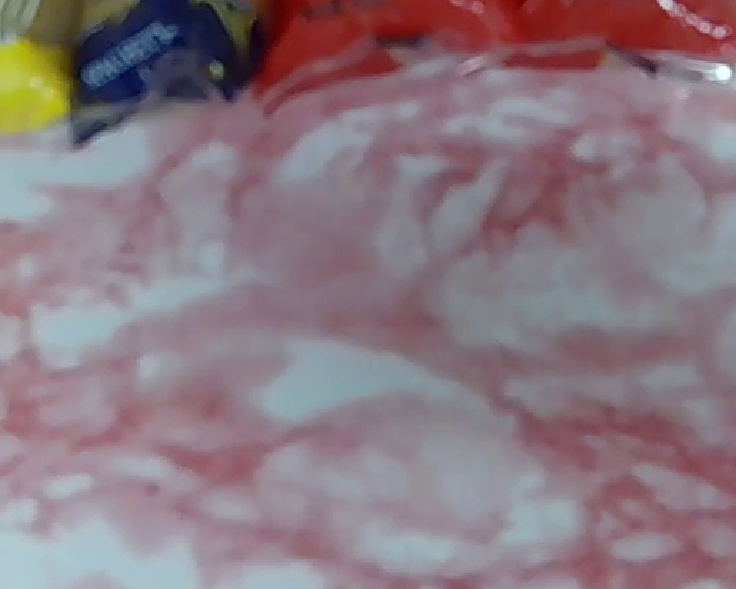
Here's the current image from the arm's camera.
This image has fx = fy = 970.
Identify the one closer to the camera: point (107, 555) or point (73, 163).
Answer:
point (107, 555)
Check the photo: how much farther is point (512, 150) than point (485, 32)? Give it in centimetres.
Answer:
10.5
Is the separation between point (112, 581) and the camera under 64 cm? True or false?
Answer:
True
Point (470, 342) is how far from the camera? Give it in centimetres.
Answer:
32.8
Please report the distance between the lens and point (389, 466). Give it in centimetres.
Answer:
31.6
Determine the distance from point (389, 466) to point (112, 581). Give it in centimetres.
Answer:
10.3
